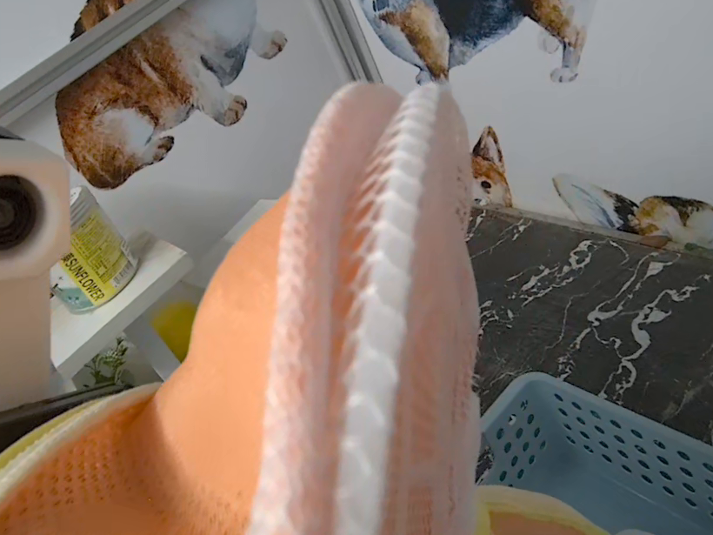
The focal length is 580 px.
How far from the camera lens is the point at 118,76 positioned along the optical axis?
2.146 ft

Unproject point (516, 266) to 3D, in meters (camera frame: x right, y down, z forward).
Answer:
(0.184, -0.001, 0.707)

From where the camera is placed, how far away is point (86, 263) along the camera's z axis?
52.7 centimetres

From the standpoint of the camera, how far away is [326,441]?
0.07 m

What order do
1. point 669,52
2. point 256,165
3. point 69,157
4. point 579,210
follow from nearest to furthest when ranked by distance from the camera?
point 669,52
point 69,157
point 579,210
point 256,165

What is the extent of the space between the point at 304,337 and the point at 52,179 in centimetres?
10.7

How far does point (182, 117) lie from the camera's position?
2.332 feet

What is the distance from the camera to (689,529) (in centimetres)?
43.0

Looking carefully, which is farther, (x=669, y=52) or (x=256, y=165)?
(x=256, y=165)

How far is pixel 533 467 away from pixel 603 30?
14.81 inches

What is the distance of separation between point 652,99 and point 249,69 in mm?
466

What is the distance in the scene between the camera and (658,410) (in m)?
0.51

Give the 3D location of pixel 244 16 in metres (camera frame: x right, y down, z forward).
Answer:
(-0.146, -0.299, 0.729)

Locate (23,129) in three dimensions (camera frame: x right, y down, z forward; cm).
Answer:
(-36.5, -14.1, 60.6)

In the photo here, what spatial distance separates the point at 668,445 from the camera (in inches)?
15.91

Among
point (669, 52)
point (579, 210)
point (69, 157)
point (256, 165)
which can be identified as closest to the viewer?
point (669, 52)

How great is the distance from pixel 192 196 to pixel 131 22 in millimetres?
205

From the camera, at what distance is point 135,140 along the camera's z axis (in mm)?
682

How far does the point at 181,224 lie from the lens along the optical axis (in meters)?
0.74

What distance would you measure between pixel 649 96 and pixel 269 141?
453 millimetres

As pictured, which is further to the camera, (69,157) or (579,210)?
(579,210)

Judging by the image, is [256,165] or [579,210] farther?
[256,165]

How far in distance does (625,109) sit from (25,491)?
0.63 meters
